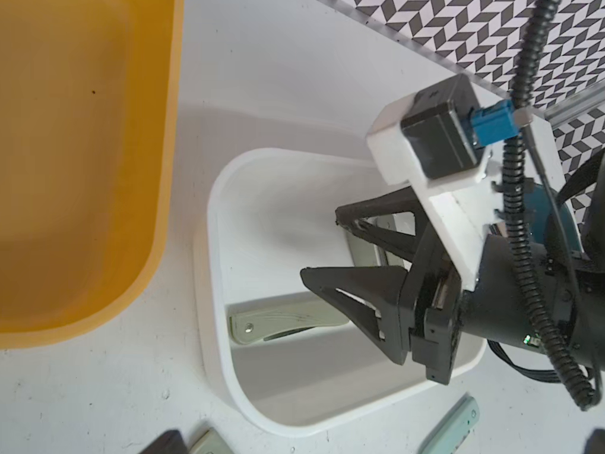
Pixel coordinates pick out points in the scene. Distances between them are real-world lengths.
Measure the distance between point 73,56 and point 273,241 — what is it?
17.4 centimetres

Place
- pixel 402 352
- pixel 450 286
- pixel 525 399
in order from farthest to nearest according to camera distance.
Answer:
1. pixel 525 399
2. pixel 402 352
3. pixel 450 286

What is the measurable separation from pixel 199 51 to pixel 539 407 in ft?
1.73

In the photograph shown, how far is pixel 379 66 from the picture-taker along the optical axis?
45.8cm

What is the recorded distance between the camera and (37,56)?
0.893 ft

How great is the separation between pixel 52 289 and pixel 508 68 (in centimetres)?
66.5

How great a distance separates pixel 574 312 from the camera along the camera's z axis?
0.18 meters

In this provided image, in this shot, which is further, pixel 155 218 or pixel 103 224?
pixel 103 224

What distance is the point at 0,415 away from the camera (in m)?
0.23

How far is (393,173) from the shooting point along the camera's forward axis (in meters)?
0.18

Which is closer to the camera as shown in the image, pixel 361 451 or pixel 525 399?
pixel 361 451

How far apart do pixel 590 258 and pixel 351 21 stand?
37.2 cm

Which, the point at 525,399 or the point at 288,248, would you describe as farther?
the point at 525,399

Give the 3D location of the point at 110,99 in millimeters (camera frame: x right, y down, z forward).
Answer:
(-123, -79, 287)

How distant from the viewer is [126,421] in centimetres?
25.1

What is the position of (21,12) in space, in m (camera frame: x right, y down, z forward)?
(-0.166, -0.122, 0.273)

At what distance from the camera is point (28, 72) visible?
26.8cm

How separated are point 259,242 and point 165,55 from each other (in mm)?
137

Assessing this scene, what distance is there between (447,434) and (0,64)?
42.2 centimetres

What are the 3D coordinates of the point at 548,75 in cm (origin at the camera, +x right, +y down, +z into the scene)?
(43.8, -25.2, 64.0)

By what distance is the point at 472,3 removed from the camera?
0.49m

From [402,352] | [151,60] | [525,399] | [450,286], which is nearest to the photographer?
[450,286]

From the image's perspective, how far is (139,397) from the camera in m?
0.26
